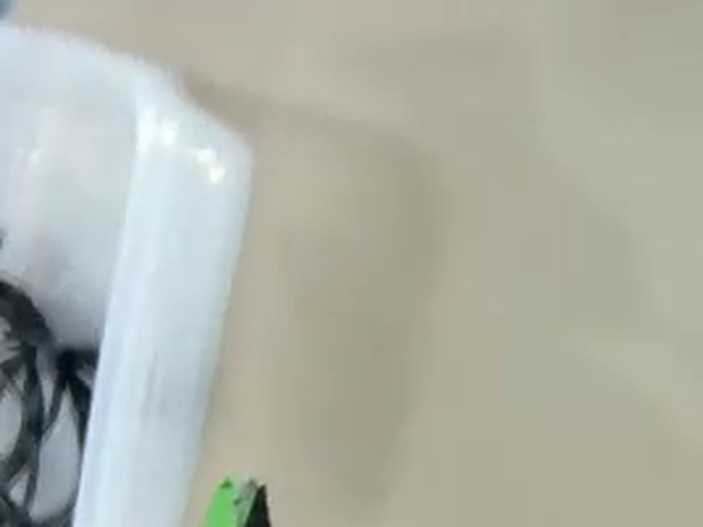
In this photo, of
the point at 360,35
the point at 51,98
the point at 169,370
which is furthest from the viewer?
the point at 51,98

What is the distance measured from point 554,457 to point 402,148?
170 millimetres

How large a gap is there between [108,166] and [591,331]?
29.3 centimetres

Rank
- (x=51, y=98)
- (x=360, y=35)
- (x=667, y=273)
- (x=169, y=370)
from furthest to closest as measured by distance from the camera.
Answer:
(x=51, y=98), (x=360, y=35), (x=169, y=370), (x=667, y=273)

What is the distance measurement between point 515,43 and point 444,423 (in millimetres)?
190

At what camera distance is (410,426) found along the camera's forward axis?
1.550 ft

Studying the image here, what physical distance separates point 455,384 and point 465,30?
175 millimetres

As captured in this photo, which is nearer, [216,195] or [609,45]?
[609,45]

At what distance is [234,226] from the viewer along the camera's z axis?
0.49m

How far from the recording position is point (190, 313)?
1.538 ft

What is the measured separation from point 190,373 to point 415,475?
12.6 centimetres

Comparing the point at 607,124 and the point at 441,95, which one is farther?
the point at 441,95

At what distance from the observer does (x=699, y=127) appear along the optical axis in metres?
0.41

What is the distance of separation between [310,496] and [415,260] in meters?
0.14

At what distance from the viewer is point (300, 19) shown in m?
0.50

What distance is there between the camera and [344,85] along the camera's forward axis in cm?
49.1

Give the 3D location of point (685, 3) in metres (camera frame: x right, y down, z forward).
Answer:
(0.154, -0.123, 0.415)

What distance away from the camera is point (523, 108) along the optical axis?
44.9 centimetres

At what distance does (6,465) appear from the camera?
1.699 feet

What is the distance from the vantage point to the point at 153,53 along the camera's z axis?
1.793 feet

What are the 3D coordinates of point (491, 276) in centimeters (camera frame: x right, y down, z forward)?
(6.7, 0.6, 45.5)

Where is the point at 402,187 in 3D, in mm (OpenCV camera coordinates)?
(25, -38, 476)
